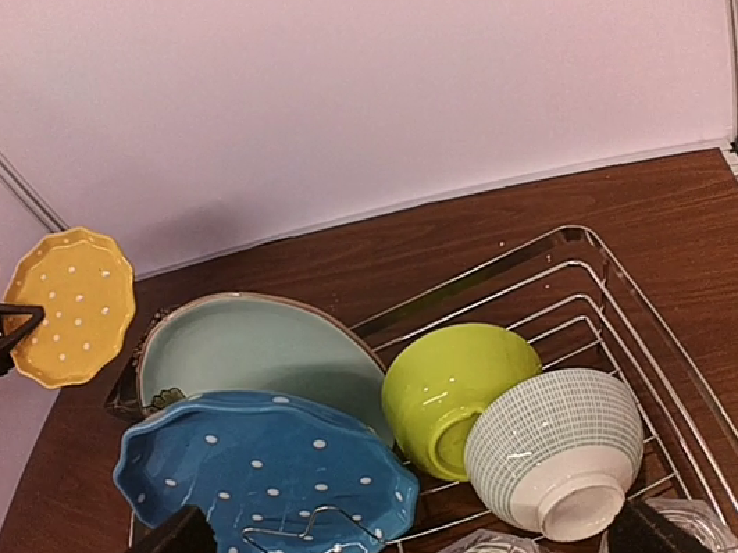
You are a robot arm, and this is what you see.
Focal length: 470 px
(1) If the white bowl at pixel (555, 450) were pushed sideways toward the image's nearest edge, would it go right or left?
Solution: right
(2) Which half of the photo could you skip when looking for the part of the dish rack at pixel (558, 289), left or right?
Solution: left
